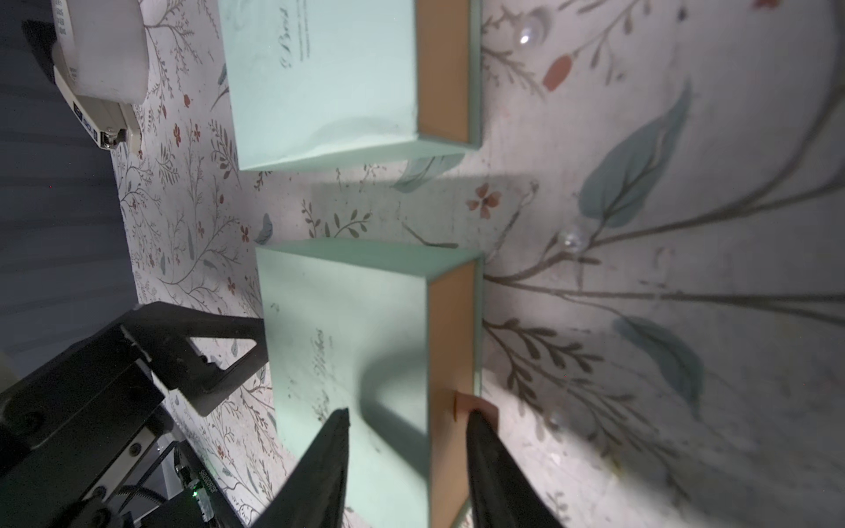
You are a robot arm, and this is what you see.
How far left/right must the TCP travel to sit in line with the box at 374,309?
Answer:
left by 11 mm
What's the image-vertical offset of the box at 374,309 from the gripper's line in the wrist camera?
(A) down by 36 mm
(B) up by 36 mm
Answer:
(B) up by 36 mm
What's the forward offset of the box at 374,309 from the fingertips along the tool axis?
Answer:
10 mm
